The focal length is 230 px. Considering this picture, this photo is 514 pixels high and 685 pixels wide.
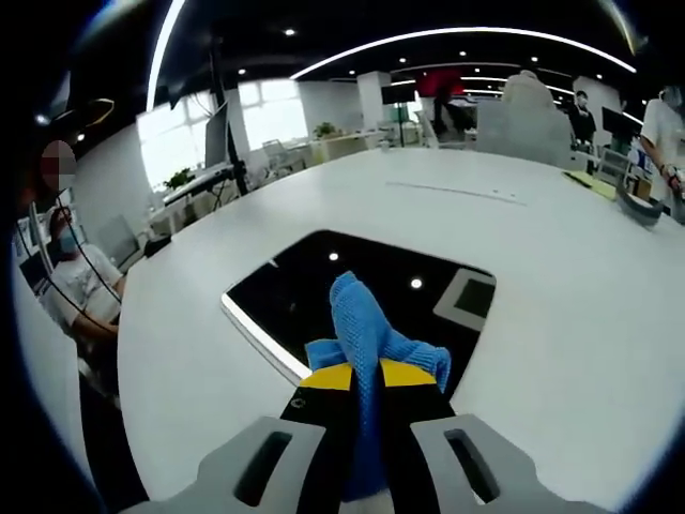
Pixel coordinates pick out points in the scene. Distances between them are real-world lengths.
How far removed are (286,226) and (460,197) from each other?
0.972 ft

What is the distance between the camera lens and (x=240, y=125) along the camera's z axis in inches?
148.40

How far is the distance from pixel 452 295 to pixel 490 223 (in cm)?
15.9

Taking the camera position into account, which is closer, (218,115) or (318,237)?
(318,237)

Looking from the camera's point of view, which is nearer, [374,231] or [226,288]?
[226,288]

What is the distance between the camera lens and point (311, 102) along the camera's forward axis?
15.448 ft

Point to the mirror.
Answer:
(289, 298)

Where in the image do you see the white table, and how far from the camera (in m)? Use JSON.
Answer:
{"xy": [535, 311], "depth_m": 0.135}

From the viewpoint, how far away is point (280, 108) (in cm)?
426.0

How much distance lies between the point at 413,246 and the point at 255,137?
5286mm

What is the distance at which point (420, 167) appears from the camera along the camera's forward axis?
57.1 cm

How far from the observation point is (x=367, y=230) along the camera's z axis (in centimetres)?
28.7

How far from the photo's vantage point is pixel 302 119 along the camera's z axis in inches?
185.78

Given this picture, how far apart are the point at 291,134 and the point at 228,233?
17.777 feet

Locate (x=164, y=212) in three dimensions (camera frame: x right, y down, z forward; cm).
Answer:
(-168.0, -44.3, 141.0)

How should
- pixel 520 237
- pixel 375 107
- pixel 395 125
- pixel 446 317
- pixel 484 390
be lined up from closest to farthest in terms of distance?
1. pixel 484 390
2. pixel 446 317
3. pixel 520 237
4. pixel 395 125
5. pixel 375 107

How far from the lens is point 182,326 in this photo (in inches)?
7.30

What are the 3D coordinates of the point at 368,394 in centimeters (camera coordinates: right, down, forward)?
(0.6, 5.9, 8.8)

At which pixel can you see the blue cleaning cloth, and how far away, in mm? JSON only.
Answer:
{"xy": [366, 327], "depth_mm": 118}

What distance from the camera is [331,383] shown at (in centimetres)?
8.1
